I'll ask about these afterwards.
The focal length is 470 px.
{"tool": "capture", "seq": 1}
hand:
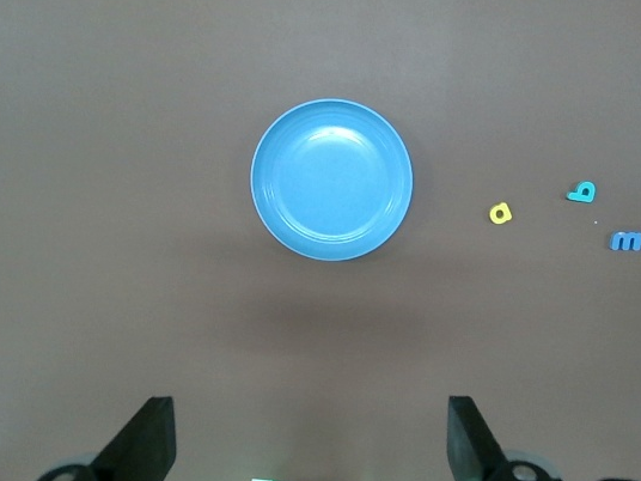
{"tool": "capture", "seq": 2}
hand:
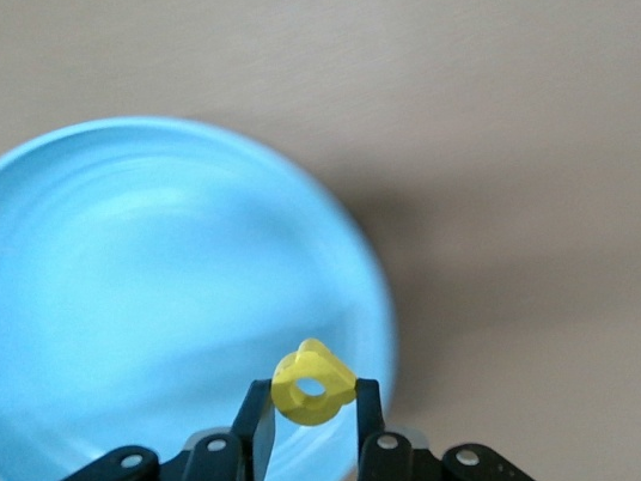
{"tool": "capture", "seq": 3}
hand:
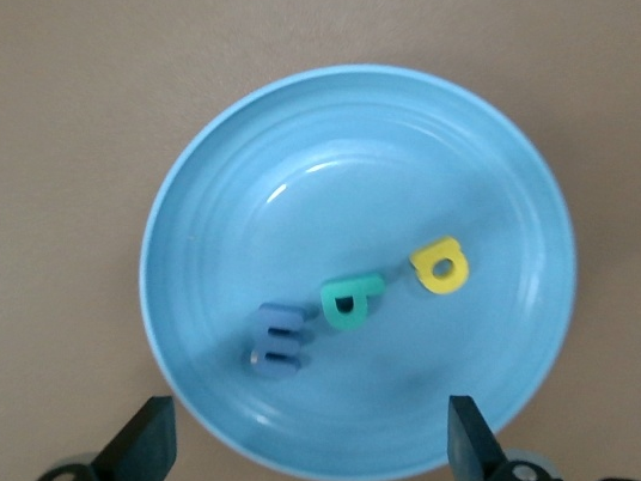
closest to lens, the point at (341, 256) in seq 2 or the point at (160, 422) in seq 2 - The point at (341, 256) in seq 2.
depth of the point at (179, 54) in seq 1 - 22.4 inches.
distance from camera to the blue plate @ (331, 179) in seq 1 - 23.0 inches.
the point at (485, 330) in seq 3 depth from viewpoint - 9.1 inches.
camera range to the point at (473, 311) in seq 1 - 24.2 inches.
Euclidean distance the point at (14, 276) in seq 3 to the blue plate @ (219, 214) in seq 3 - 4.3 inches.
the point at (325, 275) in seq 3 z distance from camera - 9.1 inches.
